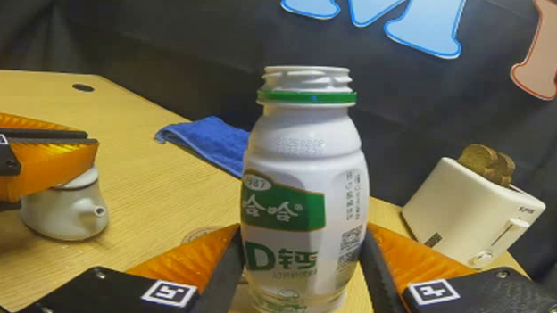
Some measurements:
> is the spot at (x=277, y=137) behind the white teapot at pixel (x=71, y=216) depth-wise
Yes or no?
no
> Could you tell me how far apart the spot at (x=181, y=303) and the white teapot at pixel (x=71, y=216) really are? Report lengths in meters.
roughly 0.138 meters
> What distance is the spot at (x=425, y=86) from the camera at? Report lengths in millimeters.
roughly 472 millimeters
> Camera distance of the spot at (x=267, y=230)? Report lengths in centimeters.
roughly 11.7 centimeters
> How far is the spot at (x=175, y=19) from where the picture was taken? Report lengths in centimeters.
roughly 61.4 centimeters
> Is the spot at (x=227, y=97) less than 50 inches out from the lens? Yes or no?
yes
